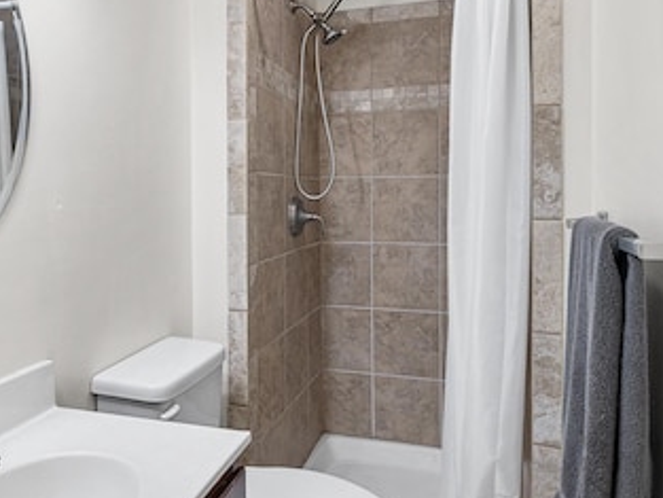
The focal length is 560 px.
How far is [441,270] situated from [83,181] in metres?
1.76

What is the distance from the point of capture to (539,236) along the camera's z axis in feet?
5.50

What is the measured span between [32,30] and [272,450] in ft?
5.19

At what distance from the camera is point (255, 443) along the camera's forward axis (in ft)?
6.29

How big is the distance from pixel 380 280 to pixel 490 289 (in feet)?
3.26

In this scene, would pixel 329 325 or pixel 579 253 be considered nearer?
pixel 579 253

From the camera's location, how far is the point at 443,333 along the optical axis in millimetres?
2713

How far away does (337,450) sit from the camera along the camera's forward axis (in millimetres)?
2833

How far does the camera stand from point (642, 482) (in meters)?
1.00

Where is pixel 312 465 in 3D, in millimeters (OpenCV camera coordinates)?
(-103, 983, 2644)

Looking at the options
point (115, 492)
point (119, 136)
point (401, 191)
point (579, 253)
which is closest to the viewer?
point (115, 492)

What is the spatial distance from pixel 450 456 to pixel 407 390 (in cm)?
83

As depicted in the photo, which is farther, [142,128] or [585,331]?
[142,128]

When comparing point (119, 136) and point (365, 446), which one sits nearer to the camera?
point (119, 136)

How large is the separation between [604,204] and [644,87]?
425 millimetres

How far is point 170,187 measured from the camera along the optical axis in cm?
175

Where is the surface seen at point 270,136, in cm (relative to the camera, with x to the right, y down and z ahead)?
(-24, -42, 205)

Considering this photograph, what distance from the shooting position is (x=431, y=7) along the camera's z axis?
101 inches

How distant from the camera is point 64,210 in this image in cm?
128

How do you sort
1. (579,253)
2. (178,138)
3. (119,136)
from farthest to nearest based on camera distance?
(178,138), (119,136), (579,253)

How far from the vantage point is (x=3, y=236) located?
1.10 m

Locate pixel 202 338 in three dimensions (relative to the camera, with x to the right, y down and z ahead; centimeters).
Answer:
(-45, 30, 189)

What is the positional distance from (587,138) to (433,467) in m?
1.75
